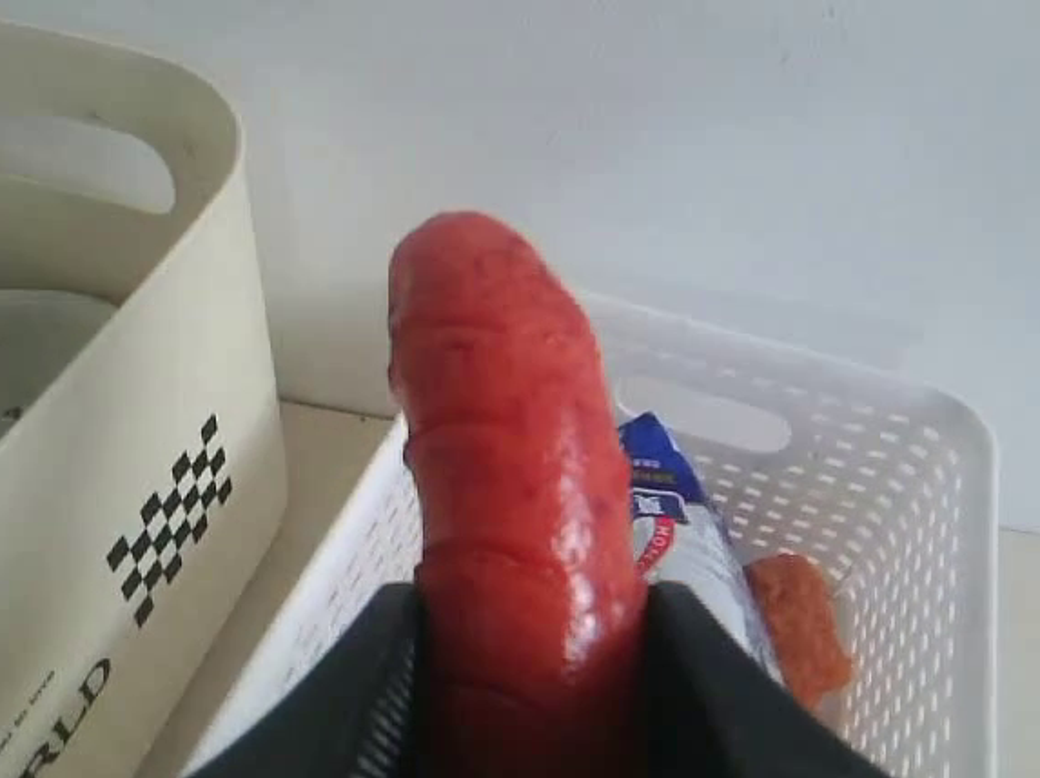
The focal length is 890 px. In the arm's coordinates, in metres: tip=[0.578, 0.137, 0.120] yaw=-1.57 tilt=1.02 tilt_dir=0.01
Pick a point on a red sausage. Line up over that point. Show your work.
Red sausage: at (498, 418)
Going straight down, the gripper lands at: (539, 651)
Offset right in the picture ≈ -0.006 m
Offset up in the picture ≈ 0.012 m
Picture right, in the arm's axes = (cos(yaw), sin(yaw)) = (cos(-1.57), sin(-1.57)) = (0.001, -1.000)
Picture up, in the arm's axes = (-sin(yaw), cos(yaw)) = (1.000, 0.001)
Move = offset right × picture right + offset up × picture up = -0.006 × (0.001, -1.000) + 0.012 × (1.000, 0.001) = (0.012, 0.006) m
New position = tip + move = (0.578, 0.137) + (0.012, 0.006) = (0.590, 0.143) m
Distance to move = √(0.012² + 0.006²) = 0.013 m
Lined up before moving (within 0.02 m)? 0.013 < 0.02, so yes
